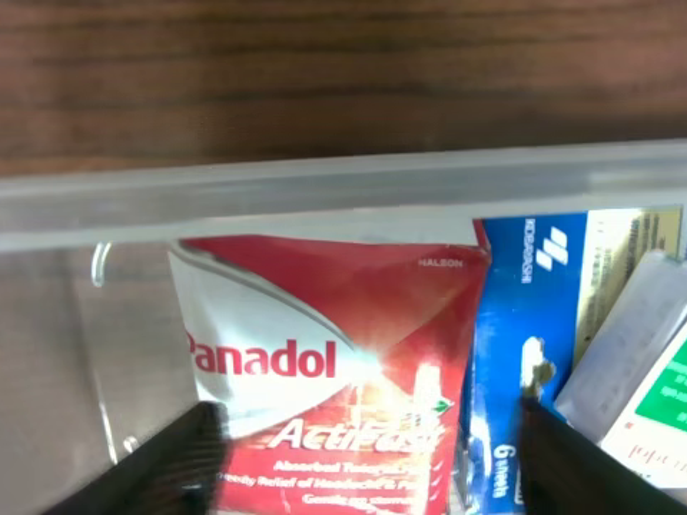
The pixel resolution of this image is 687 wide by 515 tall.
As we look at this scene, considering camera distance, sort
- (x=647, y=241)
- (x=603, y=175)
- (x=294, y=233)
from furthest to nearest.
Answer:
(x=603, y=175) > (x=647, y=241) > (x=294, y=233)

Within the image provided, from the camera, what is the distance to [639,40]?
137 mm

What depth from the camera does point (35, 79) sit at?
5.01 inches

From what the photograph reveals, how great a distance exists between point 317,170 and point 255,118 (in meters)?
0.02

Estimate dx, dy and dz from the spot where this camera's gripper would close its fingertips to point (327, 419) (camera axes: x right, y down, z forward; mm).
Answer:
(-6, 2, 7)

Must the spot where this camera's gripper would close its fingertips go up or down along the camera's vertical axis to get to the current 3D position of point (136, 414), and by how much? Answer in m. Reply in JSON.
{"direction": "down", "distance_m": 0.018}

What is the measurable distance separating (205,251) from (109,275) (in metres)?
0.07

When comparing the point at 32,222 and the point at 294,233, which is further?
the point at 32,222

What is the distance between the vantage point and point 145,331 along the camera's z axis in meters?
0.15

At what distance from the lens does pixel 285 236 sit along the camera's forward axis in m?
0.09

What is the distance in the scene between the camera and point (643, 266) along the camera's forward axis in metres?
0.12

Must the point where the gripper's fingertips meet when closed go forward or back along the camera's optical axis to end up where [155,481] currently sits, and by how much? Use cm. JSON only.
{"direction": "back", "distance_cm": 2.8}

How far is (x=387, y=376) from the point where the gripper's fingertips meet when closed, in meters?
0.01

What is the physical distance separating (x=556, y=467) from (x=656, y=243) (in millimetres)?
81

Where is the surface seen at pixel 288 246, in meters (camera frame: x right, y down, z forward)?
(-0.011, -0.002, 0.094)

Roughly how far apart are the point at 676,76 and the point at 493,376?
0.361ft

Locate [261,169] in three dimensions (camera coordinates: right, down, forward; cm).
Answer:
(-2.4, -2.6, 13.8)

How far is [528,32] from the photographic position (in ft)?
0.44

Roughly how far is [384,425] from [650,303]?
2.79 inches

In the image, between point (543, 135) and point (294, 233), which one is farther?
point (543, 135)

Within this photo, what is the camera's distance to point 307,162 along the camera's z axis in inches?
5.45

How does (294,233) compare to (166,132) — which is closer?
(294,233)

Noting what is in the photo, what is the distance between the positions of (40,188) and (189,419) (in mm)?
93

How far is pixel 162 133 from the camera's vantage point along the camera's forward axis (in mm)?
133

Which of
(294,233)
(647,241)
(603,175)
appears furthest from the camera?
(603,175)

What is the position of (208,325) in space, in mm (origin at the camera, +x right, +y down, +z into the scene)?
(-28, 14, 96)

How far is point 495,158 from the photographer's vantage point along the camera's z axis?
0.14 metres
